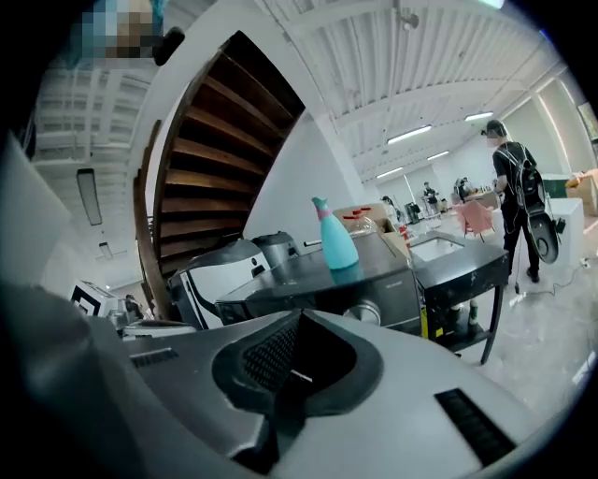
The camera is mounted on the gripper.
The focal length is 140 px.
Looking through the camera, the washing machine @ (327, 285) is about 26 cm away.
From the viewpoint of this photo, pixel (214, 223) is 168 cm away.
distance from the washing machine @ (327, 285) to pixel (268, 232) is roughly 182 cm
Between pixel (243, 139) and pixel (274, 226), the one lying at greater depth is pixel (274, 226).
From where the picture was taken, pixel (268, 232) is about 199 cm away.
